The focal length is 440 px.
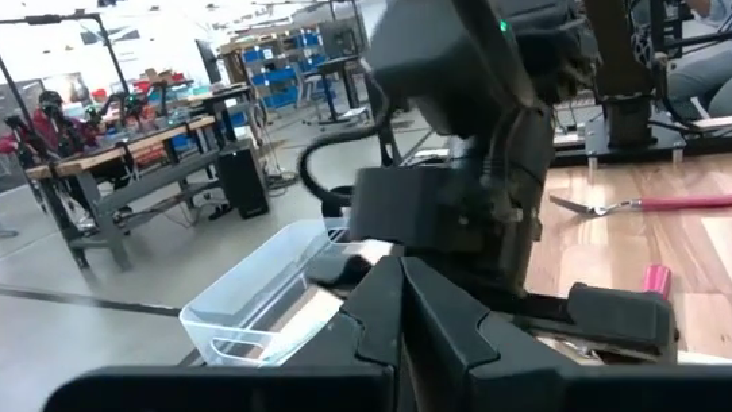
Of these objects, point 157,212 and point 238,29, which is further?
point 238,29

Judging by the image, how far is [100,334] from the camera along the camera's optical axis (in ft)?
8.042

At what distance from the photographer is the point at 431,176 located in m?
0.177

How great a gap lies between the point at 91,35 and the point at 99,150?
72.53 inches

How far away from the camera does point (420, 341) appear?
8.3 cm

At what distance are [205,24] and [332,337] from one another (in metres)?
5.703

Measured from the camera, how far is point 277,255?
0.490m

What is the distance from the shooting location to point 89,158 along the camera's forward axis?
9.983 feet

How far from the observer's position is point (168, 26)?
4810 millimetres

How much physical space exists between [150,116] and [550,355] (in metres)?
4.492

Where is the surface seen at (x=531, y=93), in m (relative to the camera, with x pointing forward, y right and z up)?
(0.220, 0.083, 0.057)

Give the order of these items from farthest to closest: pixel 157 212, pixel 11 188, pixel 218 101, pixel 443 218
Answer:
pixel 11 188 → pixel 218 101 → pixel 157 212 → pixel 443 218

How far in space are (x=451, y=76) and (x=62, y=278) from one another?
4085mm

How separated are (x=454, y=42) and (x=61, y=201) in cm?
401.1

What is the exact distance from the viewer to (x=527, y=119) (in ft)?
0.754

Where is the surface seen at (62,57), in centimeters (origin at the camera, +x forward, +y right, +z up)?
(413.8, -292.4, 143.4)

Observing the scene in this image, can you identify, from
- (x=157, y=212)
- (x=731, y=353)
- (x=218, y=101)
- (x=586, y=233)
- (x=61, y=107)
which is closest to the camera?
(x=731, y=353)

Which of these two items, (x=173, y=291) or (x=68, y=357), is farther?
(x=173, y=291)

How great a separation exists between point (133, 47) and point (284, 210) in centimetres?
274.1

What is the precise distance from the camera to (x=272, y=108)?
584.9 cm

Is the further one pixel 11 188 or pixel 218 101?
pixel 11 188

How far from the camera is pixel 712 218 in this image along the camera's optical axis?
0.459 m

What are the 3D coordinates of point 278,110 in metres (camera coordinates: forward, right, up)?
(5.940, -1.188, 1.309)
